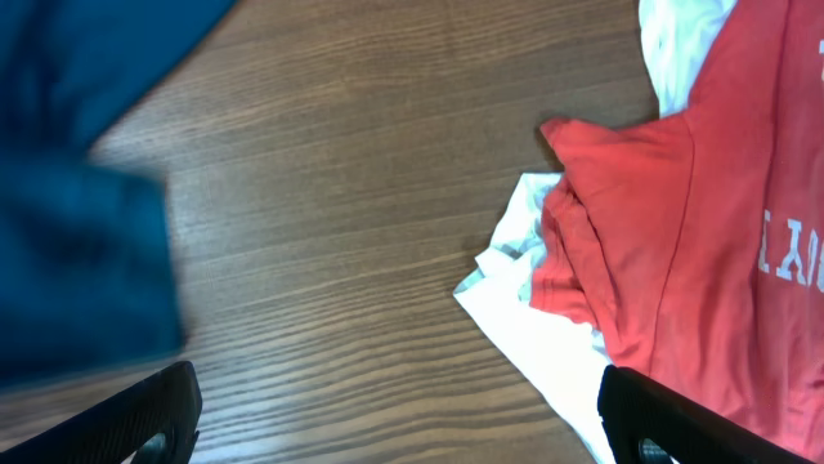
Is 50 cm more than the distance from the fingertips to the red cloth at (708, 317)?
Yep.
